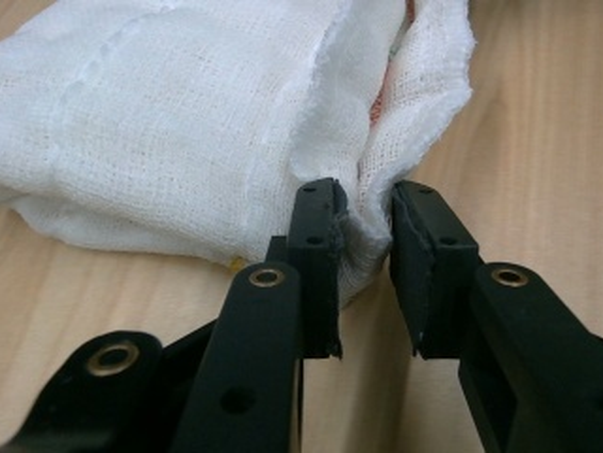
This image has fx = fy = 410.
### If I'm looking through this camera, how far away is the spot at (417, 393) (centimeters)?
9.9

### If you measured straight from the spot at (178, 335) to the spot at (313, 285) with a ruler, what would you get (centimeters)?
5.6

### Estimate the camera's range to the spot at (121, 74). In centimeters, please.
10.9

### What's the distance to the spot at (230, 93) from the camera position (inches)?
4.2

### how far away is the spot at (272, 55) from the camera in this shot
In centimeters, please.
11.1

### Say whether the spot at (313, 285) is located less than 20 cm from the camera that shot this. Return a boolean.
true

